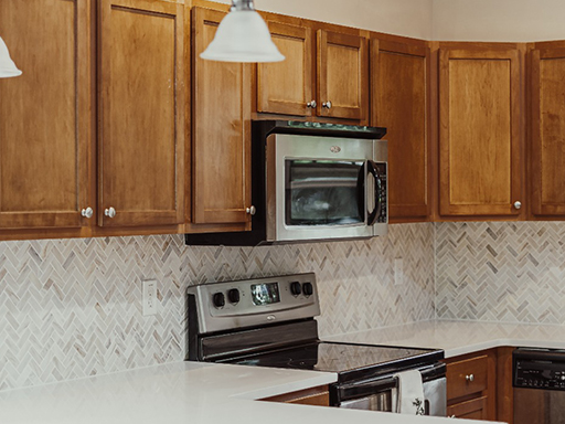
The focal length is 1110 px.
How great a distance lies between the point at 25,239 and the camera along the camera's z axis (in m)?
3.03

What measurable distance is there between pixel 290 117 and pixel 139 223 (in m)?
0.87

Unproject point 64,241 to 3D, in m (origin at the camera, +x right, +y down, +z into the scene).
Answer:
(-0.70, 0.09, 3.56)

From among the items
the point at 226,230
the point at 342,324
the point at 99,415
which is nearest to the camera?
the point at 99,415

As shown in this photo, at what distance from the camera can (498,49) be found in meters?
4.87

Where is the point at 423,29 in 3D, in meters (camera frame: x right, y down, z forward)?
(0.69, -0.89, 5.39)

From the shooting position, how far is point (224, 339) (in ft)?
13.3

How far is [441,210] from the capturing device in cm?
487

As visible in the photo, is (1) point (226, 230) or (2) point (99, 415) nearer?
(2) point (99, 415)

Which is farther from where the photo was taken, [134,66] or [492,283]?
[492,283]

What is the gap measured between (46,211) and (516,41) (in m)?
2.91

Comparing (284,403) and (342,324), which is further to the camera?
(342,324)

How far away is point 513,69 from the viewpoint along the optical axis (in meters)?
4.86

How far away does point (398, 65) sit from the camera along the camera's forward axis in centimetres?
465

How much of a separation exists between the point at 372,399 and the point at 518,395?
102cm

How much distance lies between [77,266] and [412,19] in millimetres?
2386

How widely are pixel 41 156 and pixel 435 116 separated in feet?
7.52

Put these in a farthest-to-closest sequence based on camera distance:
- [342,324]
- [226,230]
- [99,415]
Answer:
[342,324], [226,230], [99,415]

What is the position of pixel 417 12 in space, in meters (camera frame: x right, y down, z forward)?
(0.66, -0.97, 5.35)

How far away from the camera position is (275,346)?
4.27 m

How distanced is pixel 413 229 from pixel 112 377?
2.13 metres

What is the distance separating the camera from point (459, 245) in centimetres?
545

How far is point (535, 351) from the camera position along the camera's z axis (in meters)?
4.58
